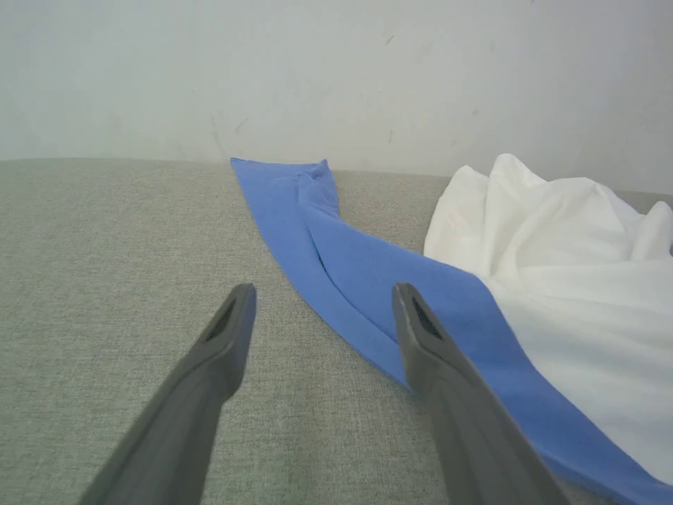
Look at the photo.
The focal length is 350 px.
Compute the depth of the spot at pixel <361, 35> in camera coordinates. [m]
0.449 meters
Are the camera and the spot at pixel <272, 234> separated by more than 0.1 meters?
yes
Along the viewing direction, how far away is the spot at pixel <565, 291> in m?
0.221 meters
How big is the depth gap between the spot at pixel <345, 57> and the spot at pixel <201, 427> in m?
0.398 meters
